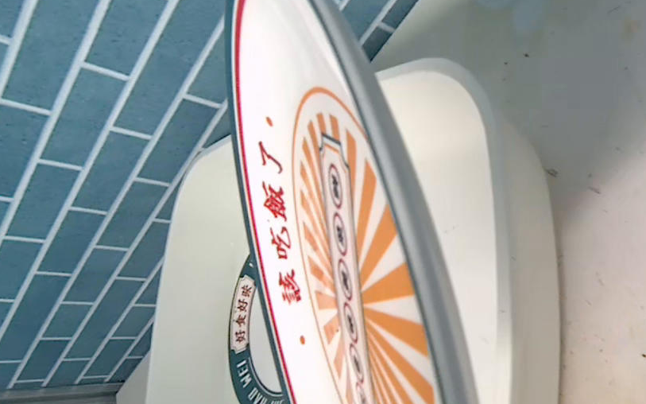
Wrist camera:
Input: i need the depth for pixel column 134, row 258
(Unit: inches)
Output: About 30.6 inches.
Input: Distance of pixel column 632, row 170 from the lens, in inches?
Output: About 11.4 inches.
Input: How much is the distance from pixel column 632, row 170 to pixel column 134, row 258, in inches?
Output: About 25.3 inches.
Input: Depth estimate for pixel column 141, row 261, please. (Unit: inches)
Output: About 30.9 inches.
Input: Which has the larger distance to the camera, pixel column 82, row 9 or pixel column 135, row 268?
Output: Pixel column 135, row 268.
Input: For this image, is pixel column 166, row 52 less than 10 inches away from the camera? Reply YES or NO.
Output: NO.
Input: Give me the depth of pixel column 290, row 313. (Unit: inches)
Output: About 8.5 inches.
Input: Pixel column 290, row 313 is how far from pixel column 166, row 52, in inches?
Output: About 15.0 inches.
